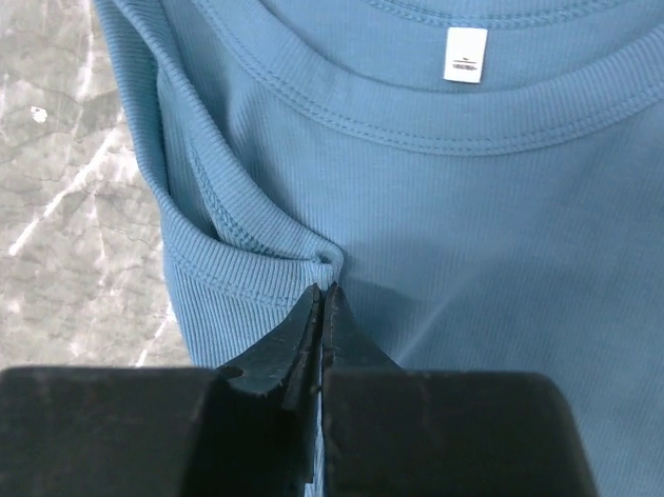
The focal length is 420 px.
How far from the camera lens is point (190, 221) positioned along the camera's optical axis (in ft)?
0.538

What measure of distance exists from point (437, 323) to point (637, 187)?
0.256 feet

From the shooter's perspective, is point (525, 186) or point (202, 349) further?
point (202, 349)

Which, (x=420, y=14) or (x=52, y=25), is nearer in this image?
(x=420, y=14)

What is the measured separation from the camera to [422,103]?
0.136 m

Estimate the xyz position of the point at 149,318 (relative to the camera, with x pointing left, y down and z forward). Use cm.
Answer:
(8.0, 3.1, 18.1)

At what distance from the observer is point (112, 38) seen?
150mm

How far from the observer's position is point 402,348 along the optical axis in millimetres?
155

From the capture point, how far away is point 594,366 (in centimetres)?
14.2

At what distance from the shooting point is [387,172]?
144 mm

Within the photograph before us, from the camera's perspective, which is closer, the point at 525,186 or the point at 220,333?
the point at 525,186

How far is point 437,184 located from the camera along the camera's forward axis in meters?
0.141

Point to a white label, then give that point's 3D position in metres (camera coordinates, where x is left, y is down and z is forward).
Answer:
[465, 55], at (-0.043, -0.062, 0.131)

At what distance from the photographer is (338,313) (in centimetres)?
11.3

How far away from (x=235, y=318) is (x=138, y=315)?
5.1 cm

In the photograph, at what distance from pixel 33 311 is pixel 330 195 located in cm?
15.5

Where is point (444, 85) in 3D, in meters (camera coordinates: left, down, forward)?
(-0.037, -0.054, 0.136)

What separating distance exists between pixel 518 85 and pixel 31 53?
0.614ft
